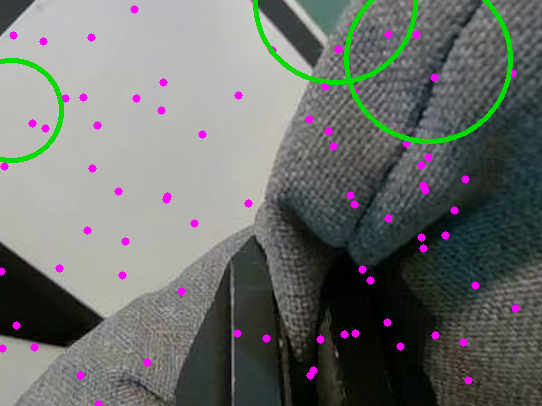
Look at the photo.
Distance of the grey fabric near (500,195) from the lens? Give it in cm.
7.1

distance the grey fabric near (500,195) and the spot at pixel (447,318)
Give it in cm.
2.1

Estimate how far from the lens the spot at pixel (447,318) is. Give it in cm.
8.3

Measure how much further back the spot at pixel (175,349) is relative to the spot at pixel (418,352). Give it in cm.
2.3

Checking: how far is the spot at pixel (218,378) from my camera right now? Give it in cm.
7.5

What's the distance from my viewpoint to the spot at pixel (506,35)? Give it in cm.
6.1

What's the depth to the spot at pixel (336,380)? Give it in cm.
7.4

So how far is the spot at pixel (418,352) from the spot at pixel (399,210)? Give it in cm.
2.7

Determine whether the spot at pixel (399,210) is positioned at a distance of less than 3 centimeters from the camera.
nope

